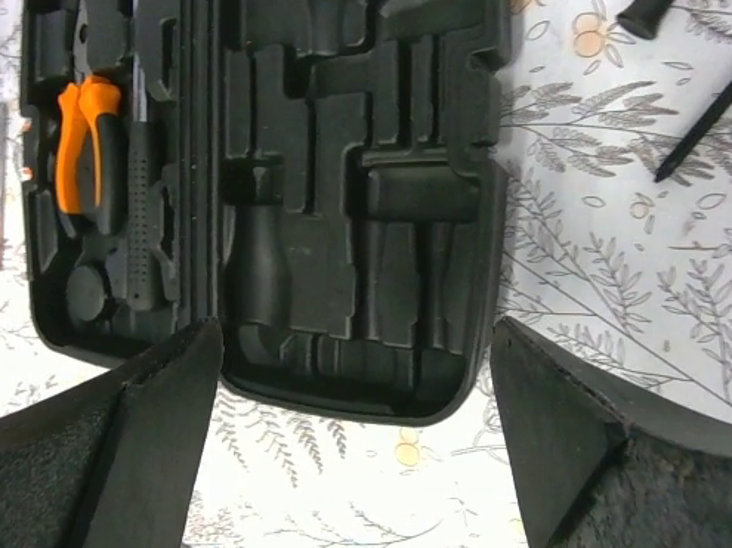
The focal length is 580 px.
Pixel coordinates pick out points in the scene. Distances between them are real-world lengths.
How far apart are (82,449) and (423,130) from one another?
0.185 m

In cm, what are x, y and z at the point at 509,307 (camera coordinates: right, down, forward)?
(6.0, 1.4, 24.5)

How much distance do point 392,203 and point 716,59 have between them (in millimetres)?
132

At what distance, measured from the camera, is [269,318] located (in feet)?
0.948

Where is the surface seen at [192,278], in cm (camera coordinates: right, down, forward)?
(-8.7, 0.2, 29.0)

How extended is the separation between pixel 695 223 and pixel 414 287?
0.106 m

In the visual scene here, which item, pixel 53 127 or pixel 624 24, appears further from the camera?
pixel 53 127

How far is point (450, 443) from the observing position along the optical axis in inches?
10.34

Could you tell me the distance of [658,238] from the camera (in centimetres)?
21.6

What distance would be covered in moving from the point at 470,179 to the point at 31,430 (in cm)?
17.8

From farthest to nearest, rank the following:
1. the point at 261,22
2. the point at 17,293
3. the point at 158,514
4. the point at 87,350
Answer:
the point at 17,293, the point at 87,350, the point at 261,22, the point at 158,514

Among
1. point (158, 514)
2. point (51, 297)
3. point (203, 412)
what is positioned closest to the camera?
point (158, 514)

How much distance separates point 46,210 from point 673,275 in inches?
13.54

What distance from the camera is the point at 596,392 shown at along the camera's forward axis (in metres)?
0.093

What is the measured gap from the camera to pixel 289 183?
0.264 meters

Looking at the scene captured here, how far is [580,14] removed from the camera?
22.3cm

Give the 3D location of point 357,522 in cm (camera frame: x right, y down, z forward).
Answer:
(-0.4, 12.3, 29.0)

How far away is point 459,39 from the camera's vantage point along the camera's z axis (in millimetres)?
219

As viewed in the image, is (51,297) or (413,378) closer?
(413,378)

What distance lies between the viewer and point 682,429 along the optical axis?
0.077 metres

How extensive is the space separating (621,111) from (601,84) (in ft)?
0.043

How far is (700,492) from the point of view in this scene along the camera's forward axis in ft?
0.192

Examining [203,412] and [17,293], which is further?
[17,293]
